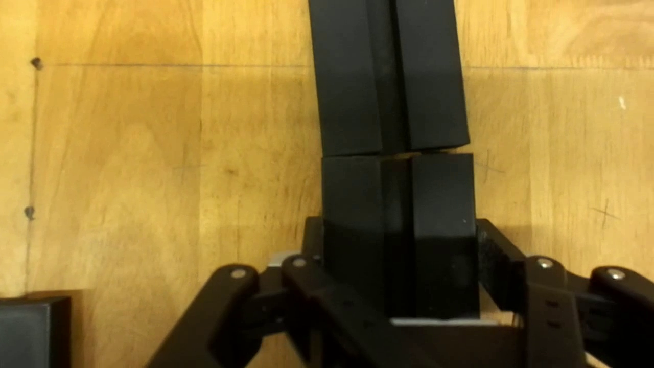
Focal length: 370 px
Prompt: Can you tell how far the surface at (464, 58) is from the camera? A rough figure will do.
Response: Estimated at 18 cm.

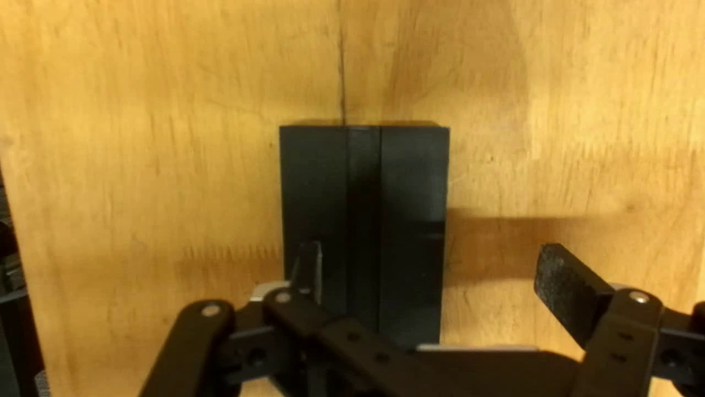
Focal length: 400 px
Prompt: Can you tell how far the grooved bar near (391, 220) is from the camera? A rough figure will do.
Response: Estimated at 15 cm.

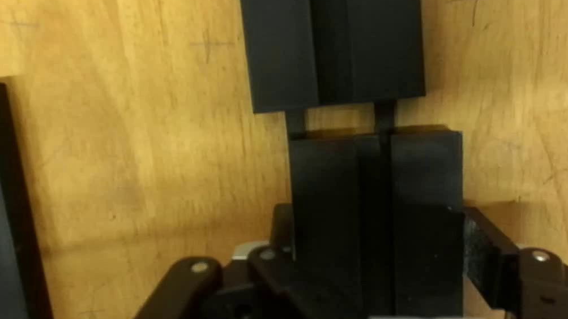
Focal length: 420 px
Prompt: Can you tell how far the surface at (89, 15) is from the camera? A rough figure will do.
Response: Estimated at 18 cm.

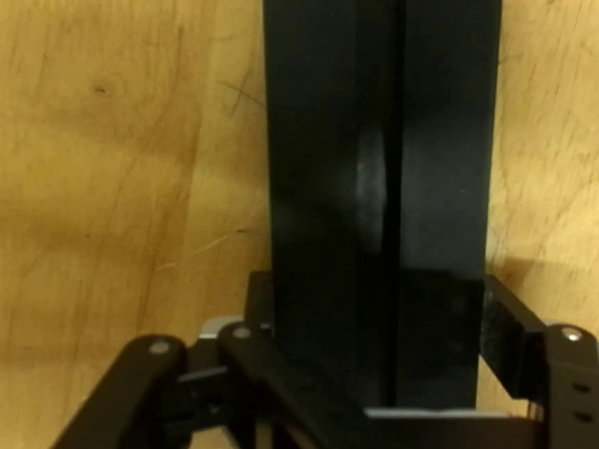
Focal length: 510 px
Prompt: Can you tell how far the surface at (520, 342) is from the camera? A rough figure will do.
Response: Estimated at 13 cm.

